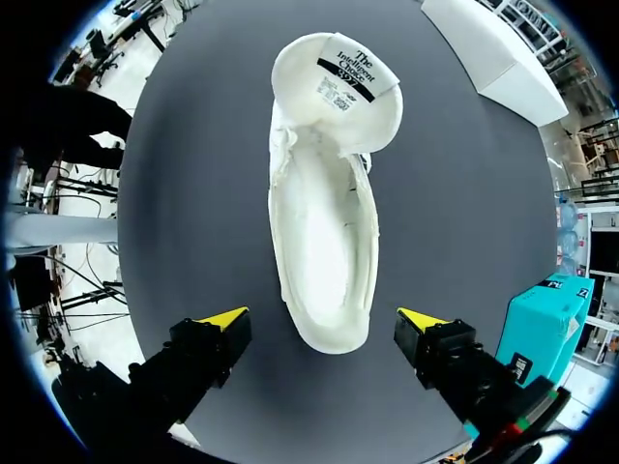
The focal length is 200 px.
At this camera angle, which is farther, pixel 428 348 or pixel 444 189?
pixel 444 189

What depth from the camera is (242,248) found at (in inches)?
8.76

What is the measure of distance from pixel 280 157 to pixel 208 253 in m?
0.166

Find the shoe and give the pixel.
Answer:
(325, 233)

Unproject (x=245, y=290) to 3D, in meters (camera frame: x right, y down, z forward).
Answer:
(-0.094, 0.063, 0.224)

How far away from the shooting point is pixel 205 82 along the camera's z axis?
21.2 cm

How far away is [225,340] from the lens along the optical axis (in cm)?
7.5

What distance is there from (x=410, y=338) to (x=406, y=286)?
0.161 metres

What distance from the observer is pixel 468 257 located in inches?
9.43

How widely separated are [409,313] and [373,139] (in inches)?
3.85

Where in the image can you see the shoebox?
(542, 314)

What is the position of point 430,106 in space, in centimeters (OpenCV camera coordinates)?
(16.4, -20.1, 23.2)

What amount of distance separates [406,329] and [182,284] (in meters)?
0.265

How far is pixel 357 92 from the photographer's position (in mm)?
86

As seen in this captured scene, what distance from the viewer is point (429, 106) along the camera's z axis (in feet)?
0.759

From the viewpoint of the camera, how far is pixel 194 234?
218mm

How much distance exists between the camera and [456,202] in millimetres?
236
